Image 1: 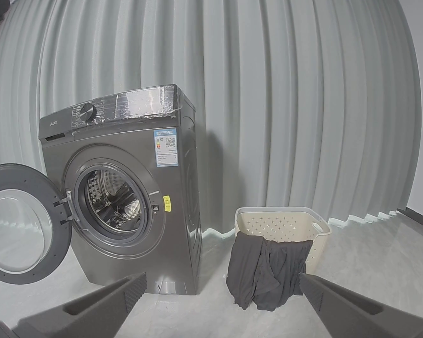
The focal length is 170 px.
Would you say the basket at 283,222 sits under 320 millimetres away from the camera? No.
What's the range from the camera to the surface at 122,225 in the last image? 720 millimetres.
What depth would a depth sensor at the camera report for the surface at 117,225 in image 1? 724 millimetres.
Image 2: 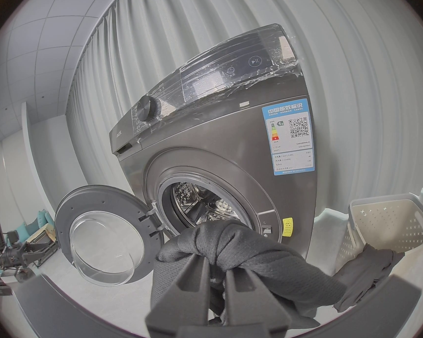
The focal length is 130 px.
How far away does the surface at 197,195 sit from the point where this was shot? 747 millimetres.
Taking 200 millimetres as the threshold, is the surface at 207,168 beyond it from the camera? Yes.
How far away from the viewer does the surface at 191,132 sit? 237 millimetres.
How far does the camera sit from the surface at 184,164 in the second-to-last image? 537 millimetres.
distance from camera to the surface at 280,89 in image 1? 955 millimetres.
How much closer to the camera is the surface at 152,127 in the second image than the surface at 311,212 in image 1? 418 millimetres.
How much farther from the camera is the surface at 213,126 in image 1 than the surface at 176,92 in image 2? 793 millimetres.
